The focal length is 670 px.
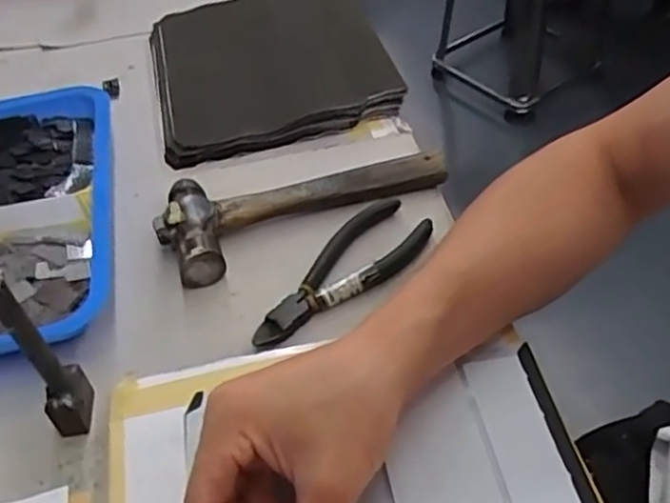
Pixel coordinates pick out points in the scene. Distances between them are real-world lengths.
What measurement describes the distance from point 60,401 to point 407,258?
0.758 ft

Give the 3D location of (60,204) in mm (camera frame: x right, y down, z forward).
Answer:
(-198, -34, 486)

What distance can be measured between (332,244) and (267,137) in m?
0.132

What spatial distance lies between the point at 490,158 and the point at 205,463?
1.455 metres

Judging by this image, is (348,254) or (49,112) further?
(49,112)

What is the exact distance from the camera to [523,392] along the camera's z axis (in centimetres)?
37.2

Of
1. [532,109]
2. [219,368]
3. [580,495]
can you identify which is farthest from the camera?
[532,109]

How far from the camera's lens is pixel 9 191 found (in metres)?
0.514

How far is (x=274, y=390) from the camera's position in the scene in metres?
0.301

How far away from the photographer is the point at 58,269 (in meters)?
0.461

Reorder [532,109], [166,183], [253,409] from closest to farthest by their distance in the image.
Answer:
1. [253,409]
2. [166,183]
3. [532,109]

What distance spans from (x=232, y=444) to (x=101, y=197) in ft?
0.872

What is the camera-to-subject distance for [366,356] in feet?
1.032

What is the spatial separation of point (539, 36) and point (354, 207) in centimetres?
122.0

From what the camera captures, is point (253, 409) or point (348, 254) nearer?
point (253, 409)

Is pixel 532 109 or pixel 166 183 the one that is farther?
pixel 532 109

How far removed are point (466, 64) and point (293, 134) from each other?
1.421 metres

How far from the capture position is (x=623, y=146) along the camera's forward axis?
39.4cm

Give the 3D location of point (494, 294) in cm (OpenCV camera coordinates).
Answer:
(8.9, 2.4, 37.5)

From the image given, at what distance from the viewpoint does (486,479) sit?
342mm

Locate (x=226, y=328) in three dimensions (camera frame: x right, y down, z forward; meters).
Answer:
(-0.070, 0.050, 0.435)

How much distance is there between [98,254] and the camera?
17.87 inches

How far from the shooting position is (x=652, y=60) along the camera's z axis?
1.815 meters
